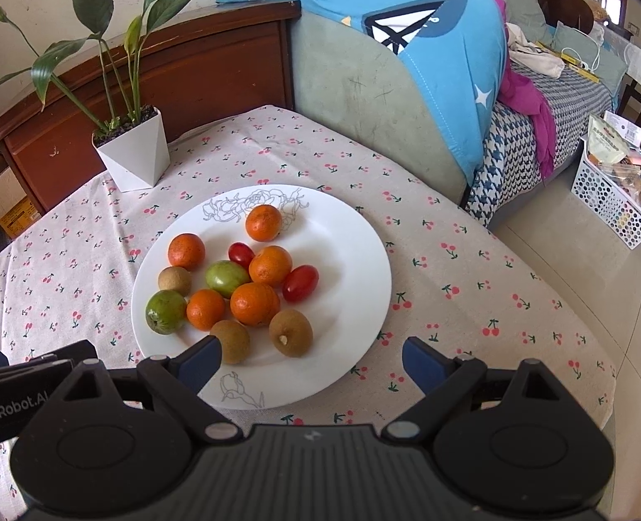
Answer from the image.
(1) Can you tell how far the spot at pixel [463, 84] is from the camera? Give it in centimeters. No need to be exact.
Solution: Around 25 centimeters.
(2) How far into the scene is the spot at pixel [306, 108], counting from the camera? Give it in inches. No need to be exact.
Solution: Roughly 19 inches from the viewpoint.
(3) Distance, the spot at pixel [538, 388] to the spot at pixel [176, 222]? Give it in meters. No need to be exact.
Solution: ~0.29 meters
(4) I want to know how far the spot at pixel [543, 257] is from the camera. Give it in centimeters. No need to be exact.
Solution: I'd estimate 67 centimeters.
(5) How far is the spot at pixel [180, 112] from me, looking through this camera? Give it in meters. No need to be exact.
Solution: About 0.39 meters.
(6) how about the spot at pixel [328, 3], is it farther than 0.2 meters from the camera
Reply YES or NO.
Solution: YES
